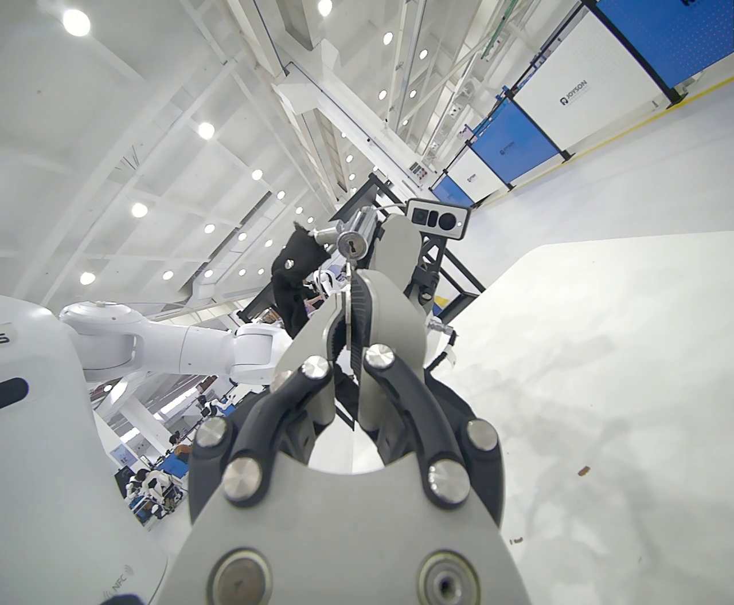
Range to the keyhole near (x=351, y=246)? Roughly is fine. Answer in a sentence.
The depth of the keyhole near (x=351, y=246) is 7 inches.
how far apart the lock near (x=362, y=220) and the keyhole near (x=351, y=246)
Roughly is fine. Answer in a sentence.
The keyhole near (x=351, y=246) lies at a distance from the lock near (x=362, y=220) of about 1 inch.
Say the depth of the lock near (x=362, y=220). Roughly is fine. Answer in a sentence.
In this image, the depth of the lock near (x=362, y=220) is roughly 7 inches.
